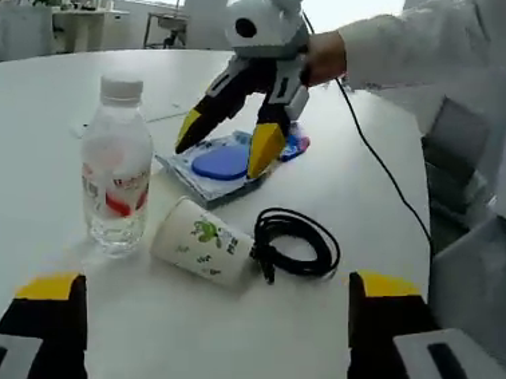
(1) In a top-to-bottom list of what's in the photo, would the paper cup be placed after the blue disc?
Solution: yes
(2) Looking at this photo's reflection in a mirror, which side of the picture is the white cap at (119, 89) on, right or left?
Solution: right
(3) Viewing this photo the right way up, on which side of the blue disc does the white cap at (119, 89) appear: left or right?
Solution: left
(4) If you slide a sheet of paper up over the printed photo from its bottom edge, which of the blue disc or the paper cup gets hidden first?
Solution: the paper cup
